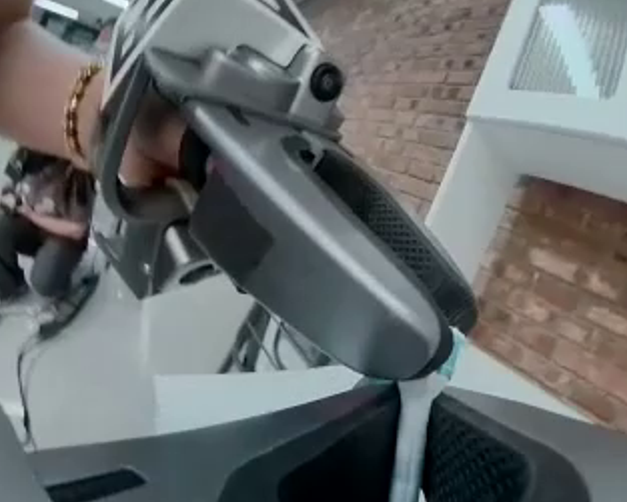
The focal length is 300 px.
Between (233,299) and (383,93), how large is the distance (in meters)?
1.060

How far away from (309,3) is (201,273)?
294.1 cm

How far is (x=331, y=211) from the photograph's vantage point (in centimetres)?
10.0

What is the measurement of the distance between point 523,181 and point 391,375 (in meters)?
0.753

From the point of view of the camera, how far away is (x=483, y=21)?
0.775 meters

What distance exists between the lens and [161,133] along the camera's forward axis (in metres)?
0.127

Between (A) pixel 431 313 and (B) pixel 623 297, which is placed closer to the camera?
(A) pixel 431 313

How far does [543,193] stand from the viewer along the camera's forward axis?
1.867 ft

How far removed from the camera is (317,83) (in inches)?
5.35

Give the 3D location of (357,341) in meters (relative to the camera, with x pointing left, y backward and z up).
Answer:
(-0.013, -0.092, -0.028)

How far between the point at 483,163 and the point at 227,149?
1.793 feet

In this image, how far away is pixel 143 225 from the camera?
0.500 feet

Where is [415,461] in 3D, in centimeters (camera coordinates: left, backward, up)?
(-2.4, -7.0, -5.8)

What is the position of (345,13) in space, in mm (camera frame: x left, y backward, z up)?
(-105, -1626, 1501)

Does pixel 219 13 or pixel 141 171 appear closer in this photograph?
pixel 219 13

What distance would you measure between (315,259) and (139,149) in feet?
0.334

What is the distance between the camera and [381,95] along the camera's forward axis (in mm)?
1157

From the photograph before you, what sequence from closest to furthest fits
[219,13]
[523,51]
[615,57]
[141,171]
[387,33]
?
[219,13] → [141,171] → [615,57] → [523,51] → [387,33]

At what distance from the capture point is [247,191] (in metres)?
0.099

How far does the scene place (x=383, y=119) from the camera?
3.665 feet

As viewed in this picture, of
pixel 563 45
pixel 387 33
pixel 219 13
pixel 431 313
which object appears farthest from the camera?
pixel 387 33

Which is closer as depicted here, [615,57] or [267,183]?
[267,183]

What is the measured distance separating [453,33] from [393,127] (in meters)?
0.436
